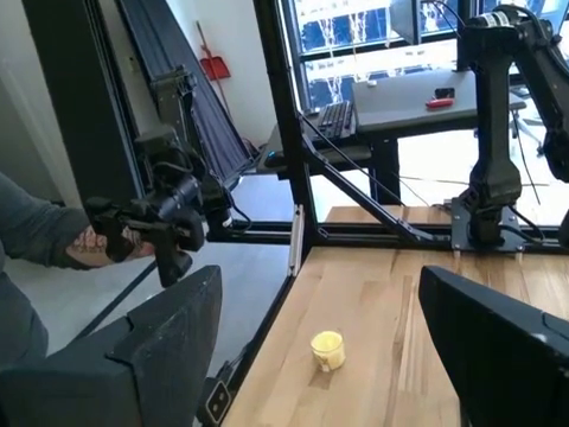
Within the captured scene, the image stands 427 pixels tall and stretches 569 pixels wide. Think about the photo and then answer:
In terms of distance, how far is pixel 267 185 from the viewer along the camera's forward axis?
3436mm

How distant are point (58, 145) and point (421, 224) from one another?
336.5 centimetres

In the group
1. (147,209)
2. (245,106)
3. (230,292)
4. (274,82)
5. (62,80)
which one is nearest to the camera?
(147,209)

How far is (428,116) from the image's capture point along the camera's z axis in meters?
1.070

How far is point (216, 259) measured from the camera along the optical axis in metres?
2.484

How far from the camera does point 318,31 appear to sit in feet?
11.552

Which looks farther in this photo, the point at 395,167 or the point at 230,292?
the point at 230,292

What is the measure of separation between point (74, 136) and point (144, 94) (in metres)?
0.591

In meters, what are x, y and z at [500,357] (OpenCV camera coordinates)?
(0.041, 0.027, 0.072)

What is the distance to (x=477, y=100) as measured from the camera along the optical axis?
63.3 centimetres

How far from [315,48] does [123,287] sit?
2671 millimetres

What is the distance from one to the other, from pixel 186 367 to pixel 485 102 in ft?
2.226

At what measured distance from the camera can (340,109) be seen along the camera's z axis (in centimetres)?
147.3

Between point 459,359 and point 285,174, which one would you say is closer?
point 459,359

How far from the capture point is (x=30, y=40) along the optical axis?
2.886 metres

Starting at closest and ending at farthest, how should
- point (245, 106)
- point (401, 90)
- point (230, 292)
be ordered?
point (401, 90) → point (230, 292) → point (245, 106)

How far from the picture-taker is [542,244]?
702mm

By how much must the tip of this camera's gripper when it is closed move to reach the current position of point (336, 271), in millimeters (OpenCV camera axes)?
(93, 99, 677)

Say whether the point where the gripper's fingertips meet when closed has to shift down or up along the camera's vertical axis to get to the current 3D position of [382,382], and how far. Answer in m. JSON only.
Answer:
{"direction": "down", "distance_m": 0.222}

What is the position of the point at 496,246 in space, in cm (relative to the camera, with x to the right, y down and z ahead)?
(40.1, 6.2, 71.5)

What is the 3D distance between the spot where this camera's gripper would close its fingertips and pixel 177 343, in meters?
0.049

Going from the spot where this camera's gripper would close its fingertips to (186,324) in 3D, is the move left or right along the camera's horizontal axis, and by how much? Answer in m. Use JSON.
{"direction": "left", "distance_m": 0.033}

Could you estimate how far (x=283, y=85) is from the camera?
2.337 feet

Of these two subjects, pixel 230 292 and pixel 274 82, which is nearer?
pixel 274 82

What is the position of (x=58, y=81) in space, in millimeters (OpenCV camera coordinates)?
(-1551, -908, 2646)

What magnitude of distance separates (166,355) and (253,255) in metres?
2.390

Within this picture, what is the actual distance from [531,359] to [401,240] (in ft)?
2.517
